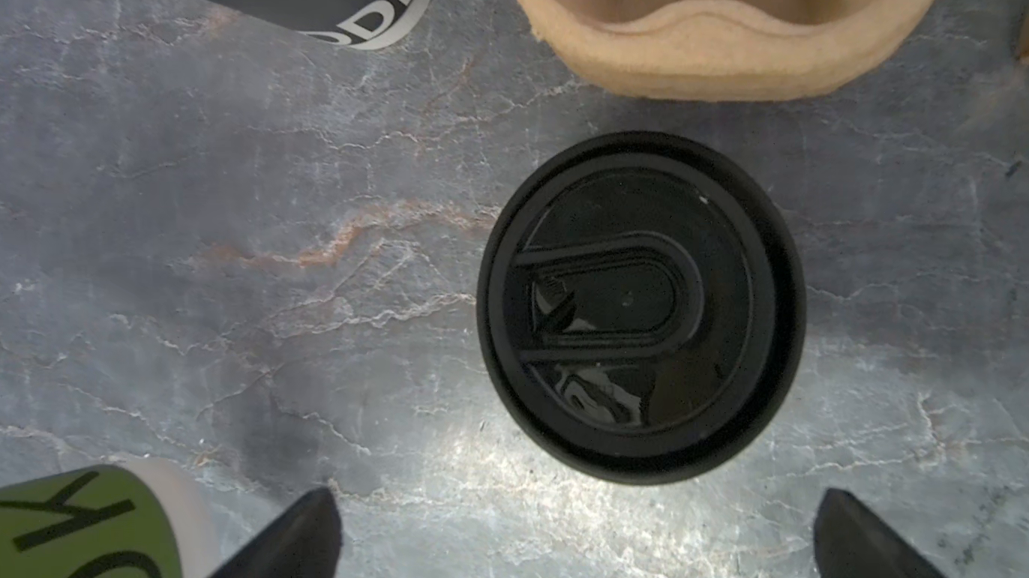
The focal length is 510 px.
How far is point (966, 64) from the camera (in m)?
0.160
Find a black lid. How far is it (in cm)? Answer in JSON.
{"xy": [639, 287], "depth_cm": 13.1}
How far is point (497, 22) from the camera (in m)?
0.198
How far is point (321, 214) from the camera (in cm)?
21.6
